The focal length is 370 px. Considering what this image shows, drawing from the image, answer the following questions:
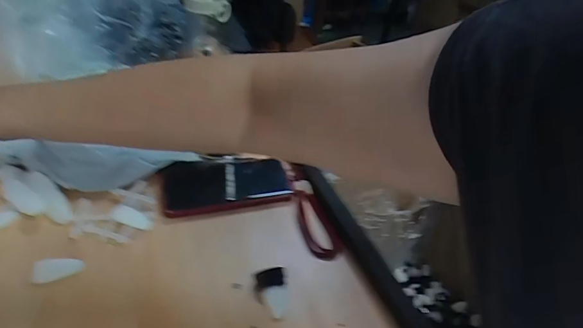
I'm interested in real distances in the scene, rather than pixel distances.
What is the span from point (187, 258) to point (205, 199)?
0.179m

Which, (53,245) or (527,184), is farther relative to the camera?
(53,245)

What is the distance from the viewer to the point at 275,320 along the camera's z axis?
371mm

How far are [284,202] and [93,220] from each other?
23.1cm

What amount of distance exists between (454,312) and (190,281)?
0.836m

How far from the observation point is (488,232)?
0.733 ft

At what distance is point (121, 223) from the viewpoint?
1.411 feet

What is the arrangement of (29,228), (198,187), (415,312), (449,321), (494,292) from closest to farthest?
1. (494,292)
2. (415,312)
3. (29,228)
4. (198,187)
5. (449,321)

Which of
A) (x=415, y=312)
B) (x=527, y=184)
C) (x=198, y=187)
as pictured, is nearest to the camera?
(x=527, y=184)

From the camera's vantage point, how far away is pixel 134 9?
0.618 m

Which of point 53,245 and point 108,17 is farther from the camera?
point 108,17

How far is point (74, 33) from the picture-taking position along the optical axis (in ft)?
1.903

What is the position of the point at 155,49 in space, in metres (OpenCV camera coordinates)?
(-0.249, -0.210, 0.677)

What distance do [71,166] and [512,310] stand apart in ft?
1.588

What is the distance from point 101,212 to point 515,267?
0.425 metres

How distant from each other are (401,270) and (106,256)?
850 mm

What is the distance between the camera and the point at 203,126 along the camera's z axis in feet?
0.993

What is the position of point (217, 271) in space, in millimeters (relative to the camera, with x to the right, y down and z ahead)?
(-81, 118, 405)

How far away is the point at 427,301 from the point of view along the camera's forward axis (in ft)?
3.279

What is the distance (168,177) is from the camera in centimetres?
54.9

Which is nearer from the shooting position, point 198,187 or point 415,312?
point 415,312

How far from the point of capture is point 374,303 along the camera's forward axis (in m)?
0.383

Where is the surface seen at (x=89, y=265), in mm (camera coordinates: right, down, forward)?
(-215, 108, 393)
